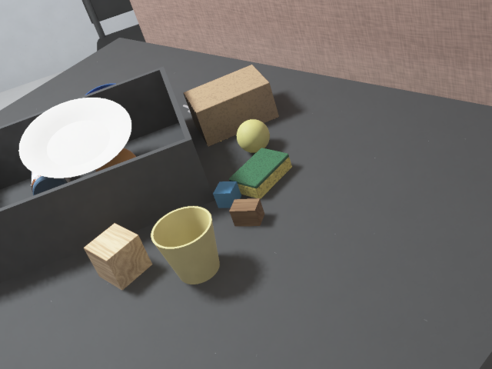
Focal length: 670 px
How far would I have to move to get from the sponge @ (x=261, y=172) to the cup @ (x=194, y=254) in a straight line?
roughly 22.0 cm
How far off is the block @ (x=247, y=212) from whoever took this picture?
roughly 97.8 cm
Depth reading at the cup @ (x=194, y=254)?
roughly 88.3 cm
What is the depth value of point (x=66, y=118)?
roughly 119.1 cm
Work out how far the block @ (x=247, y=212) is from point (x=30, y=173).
roughly 52.3 cm
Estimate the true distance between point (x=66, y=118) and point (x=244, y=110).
roughly 31.9 cm
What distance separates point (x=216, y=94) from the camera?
roughly 120.2 cm
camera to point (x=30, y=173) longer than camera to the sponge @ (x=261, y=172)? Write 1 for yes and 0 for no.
1
